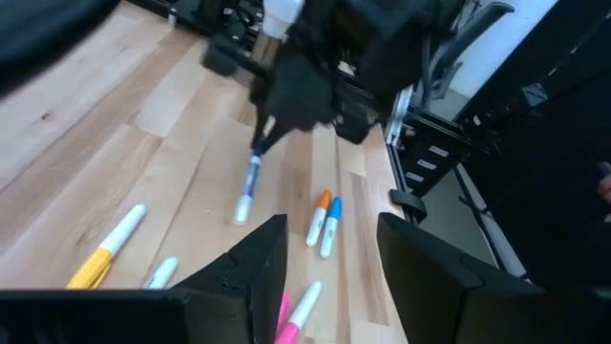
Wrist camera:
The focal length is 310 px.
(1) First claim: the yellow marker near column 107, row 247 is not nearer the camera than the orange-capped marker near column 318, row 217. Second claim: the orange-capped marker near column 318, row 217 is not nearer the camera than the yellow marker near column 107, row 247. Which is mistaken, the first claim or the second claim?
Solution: The first claim.
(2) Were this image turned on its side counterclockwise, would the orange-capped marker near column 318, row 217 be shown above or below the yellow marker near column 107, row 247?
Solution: Above.
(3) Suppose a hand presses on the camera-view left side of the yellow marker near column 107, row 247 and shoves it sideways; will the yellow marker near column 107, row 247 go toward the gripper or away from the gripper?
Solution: Toward the gripper.
